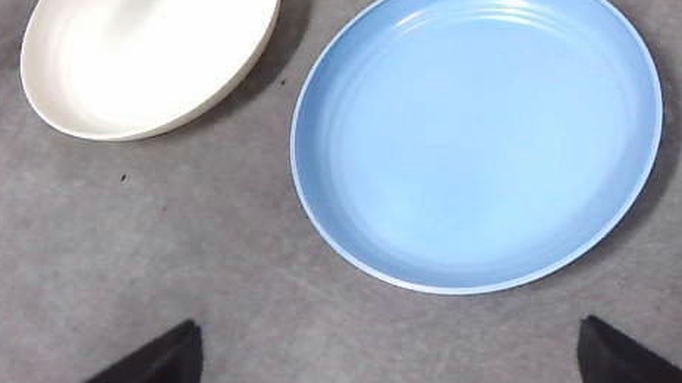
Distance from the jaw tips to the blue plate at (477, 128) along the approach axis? roughly 25.5 cm
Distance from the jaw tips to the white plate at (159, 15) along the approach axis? roughly 38.7 cm
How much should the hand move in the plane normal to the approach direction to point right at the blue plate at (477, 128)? right by 4.9 cm, down by 3.5 cm
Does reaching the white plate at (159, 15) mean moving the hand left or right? left
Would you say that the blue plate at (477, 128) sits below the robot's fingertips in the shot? no
